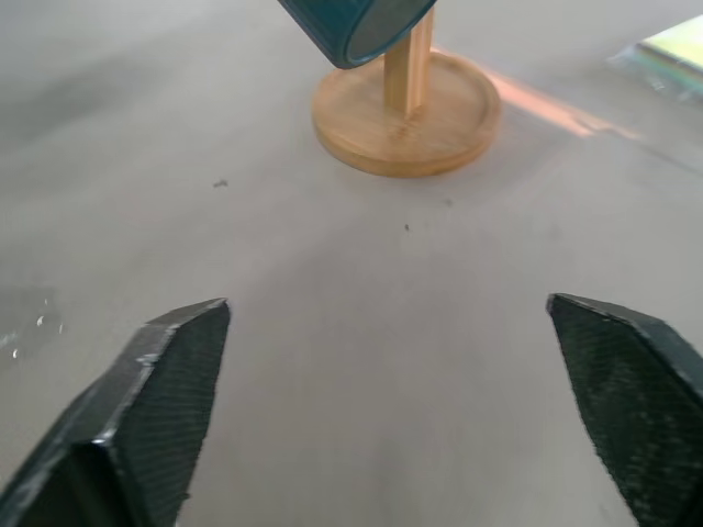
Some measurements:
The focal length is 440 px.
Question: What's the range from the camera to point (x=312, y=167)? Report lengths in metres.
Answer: 0.264 m

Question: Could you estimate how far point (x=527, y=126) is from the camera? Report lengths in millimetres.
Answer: 271 mm

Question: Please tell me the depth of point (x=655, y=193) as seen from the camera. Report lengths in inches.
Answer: 9.2 in

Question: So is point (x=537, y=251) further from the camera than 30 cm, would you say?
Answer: no

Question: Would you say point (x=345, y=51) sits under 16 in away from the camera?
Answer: yes

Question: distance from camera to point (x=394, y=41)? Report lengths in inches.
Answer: 8.7 in

